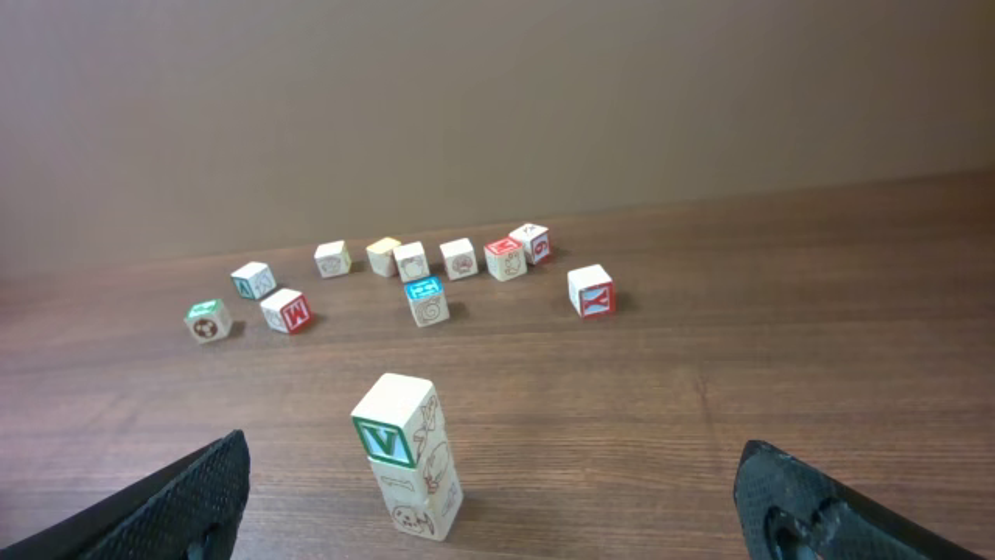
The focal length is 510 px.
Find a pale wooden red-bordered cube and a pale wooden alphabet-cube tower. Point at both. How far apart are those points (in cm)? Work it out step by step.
Pale wooden red-bordered cube: pixel (285, 305), depth ≈ 47.2 cm
Pale wooden alphabet-cube tower: pixel (398, 420), depth ≈ 22.7 cm
Difference across the image ≈ 15.7 cm
Depth difference = 47.2 - 22.7 = 24.5 cm
Total distance = sqrt(difference across the image^2 + depth difference^2) = sqrt(15.7^2 + 24.5^2) = 29.1 cm
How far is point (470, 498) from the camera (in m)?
0.289
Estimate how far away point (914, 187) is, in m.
0.518
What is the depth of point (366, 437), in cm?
24.0
